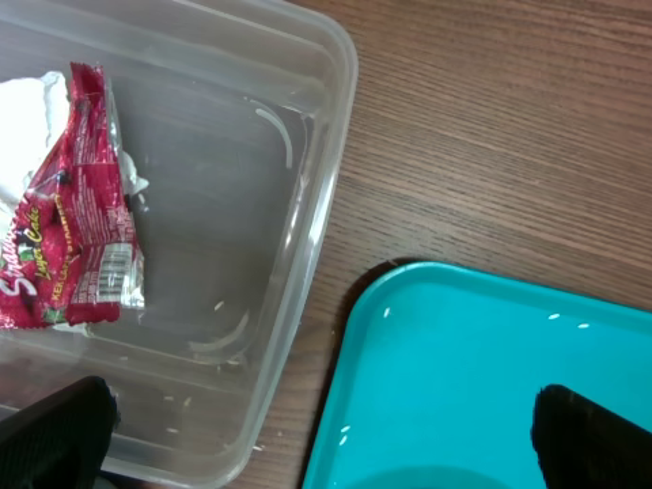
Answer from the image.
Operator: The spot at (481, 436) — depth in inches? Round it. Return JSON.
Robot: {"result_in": 11}
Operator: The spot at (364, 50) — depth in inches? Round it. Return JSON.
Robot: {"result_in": 10}
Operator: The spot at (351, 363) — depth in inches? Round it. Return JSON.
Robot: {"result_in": 11}
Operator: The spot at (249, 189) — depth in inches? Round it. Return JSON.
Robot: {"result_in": 10}
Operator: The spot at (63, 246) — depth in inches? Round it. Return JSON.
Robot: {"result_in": 9}
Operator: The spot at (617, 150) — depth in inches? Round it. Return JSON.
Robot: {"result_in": 11}
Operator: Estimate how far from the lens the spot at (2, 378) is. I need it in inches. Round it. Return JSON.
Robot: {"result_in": 10}
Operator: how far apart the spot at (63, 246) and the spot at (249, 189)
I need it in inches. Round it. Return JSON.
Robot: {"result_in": 4}
